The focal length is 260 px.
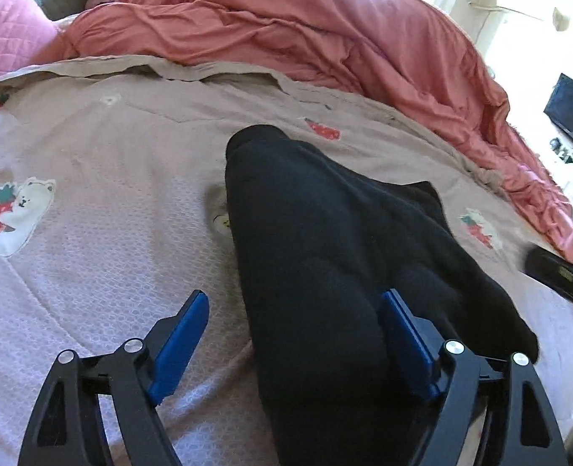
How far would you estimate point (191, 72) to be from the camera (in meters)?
0.37

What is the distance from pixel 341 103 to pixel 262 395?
49.9 cm

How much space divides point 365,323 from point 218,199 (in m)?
0.14

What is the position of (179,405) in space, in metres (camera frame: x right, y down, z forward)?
(-0.049, 0.079, 0.092)

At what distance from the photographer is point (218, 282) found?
150 mm

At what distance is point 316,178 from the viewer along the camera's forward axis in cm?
16.3

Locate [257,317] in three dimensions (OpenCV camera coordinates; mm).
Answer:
(-14, 39, 115)

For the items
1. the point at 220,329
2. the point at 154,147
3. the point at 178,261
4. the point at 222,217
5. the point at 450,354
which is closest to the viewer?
the point at 450,354

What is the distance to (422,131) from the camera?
0.48m

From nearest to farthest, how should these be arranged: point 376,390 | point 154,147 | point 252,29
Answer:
point 376,390 → point 154,147 → point 252,29

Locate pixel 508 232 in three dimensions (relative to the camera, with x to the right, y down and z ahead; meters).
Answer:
(0.425, 0.000, 0.363)

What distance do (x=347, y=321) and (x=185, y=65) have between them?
1.579 ft

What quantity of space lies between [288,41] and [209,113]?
287 mm

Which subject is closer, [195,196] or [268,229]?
[268,229]

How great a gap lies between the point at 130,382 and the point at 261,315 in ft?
0.23

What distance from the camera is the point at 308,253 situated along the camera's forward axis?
0.12 m

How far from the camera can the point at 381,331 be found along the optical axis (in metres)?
0.10

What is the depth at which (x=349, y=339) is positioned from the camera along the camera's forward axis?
3.81 inches

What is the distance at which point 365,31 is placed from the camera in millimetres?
423

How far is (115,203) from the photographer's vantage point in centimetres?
16.6

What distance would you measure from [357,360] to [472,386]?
49 millimetres

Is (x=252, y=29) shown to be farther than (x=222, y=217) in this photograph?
Yes
